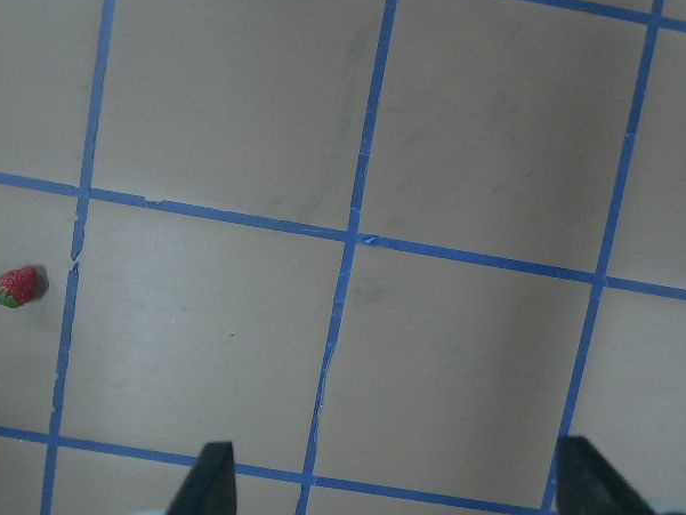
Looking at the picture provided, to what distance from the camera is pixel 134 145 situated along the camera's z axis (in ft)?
1.56

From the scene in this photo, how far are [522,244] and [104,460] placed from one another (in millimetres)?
441

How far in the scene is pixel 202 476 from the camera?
0.12m

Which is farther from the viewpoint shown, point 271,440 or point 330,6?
point 271,440

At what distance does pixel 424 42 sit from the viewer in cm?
47.4

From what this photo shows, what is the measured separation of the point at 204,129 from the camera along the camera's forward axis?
0.48 meters

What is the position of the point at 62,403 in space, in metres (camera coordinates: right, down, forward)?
(-0.261, 0.136, 0.494)

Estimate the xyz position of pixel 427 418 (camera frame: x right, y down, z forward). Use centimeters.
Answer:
(8.1, 15.4, 50.3)

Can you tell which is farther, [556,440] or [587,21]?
[556,440]

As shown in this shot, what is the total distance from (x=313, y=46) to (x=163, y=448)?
395 millimetres

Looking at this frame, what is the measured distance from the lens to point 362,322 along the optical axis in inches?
19.47

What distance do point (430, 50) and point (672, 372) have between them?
382 millimetres

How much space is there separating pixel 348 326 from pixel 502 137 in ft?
0.73

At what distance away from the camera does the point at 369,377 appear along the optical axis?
49.9cm

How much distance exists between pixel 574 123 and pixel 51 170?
47.4cm

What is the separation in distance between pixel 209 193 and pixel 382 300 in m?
0.19

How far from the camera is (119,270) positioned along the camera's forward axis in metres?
0.49

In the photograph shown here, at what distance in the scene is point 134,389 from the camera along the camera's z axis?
495 millimetres

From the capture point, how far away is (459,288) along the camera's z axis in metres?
0.49

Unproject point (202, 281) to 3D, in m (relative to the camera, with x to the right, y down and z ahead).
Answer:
(-0.129, 0.022, 0.489)

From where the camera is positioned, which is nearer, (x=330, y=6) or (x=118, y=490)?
(x=330, y=6)
